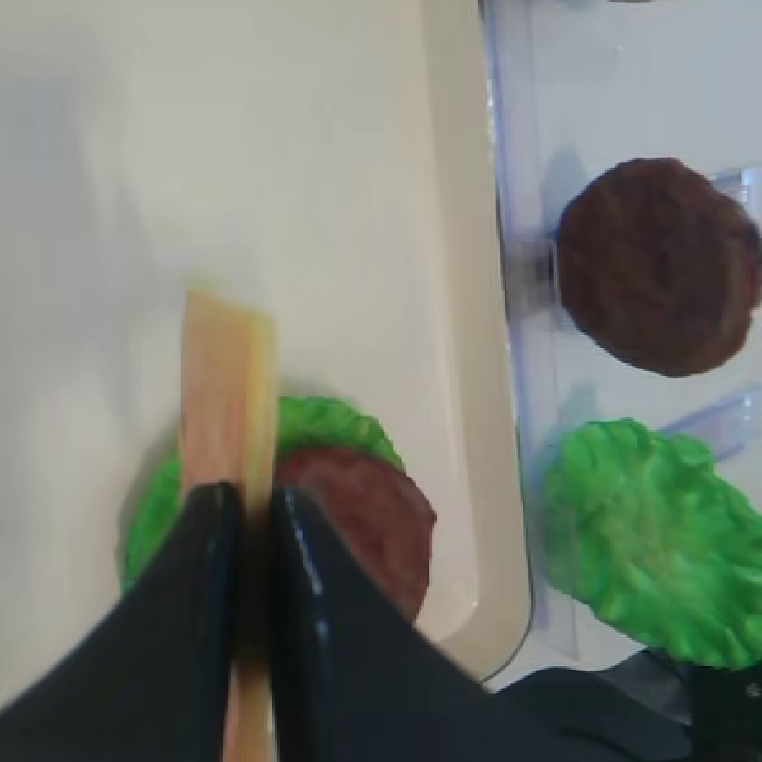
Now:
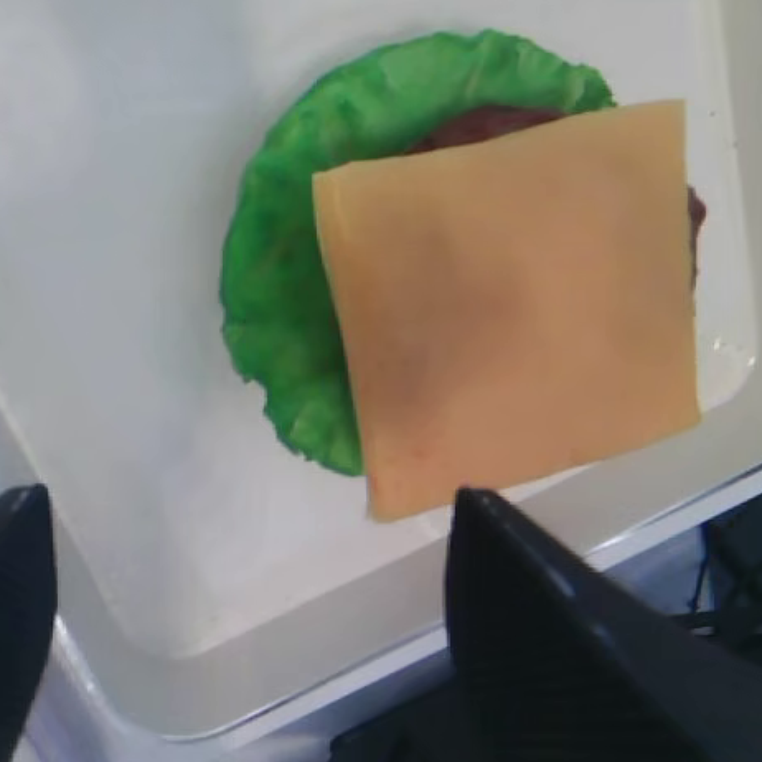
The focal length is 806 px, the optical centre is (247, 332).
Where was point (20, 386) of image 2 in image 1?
out of view
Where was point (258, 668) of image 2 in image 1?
out of view
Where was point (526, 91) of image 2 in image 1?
[334, 430]
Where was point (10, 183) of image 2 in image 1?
out of view
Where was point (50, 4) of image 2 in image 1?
[35, 354]
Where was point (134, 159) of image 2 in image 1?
[74, 452]
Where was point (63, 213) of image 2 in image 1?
[18, 488]
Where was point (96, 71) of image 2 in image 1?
[58, 396]
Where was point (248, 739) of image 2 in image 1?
out of view
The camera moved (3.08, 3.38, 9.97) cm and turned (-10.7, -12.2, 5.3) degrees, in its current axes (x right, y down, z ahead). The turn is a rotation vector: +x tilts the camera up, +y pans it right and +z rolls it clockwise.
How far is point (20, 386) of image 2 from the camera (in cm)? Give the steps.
Same point in image 1: out of view, so can't triangulate
Depth ~ 21.2 cm
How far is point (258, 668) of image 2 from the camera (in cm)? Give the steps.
Same point in image 1: out of view, so can't triangulate
Depth ~ 24.8 cm
